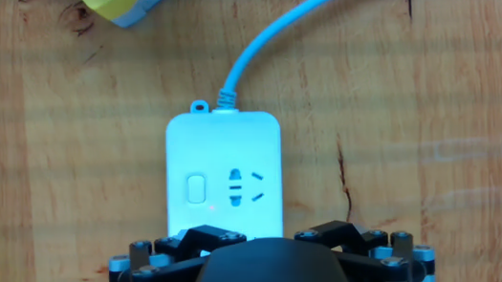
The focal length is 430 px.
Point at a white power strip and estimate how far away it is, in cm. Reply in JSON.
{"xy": [224, 176], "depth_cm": 27.8}
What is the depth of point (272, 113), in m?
0.311
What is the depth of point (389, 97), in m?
0.320
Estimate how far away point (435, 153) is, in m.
0.324
